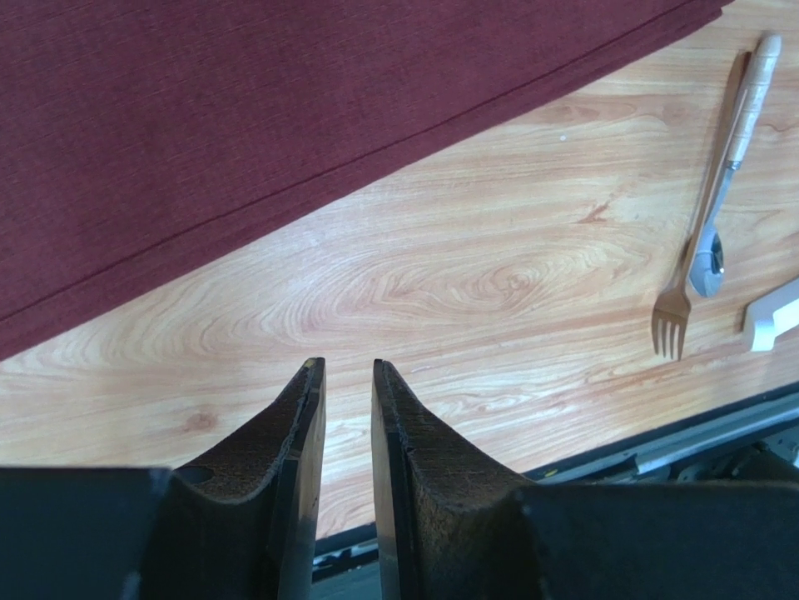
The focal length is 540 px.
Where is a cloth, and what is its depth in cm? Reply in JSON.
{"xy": [64, 144], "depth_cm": 20.8}
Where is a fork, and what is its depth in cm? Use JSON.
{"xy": [671, 313], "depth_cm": 39.4}
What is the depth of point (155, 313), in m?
0.251
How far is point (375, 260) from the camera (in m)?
0.286
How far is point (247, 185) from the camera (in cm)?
24.4
